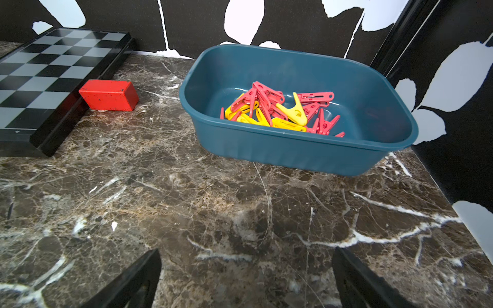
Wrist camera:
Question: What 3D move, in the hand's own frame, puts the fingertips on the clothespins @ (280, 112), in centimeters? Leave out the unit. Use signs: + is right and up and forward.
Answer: (+5, +3, +20)

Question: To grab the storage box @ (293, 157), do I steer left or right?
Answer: right

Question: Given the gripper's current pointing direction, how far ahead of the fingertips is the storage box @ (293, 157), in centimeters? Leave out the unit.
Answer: 11

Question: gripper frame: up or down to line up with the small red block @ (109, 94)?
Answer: up

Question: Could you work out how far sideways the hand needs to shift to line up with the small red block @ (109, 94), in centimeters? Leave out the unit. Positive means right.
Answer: -18

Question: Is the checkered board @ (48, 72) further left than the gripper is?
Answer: yes

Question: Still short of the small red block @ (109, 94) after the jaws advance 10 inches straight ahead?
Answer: no

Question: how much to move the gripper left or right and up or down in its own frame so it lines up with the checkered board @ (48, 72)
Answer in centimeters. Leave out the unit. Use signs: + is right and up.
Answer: (-28, +8)

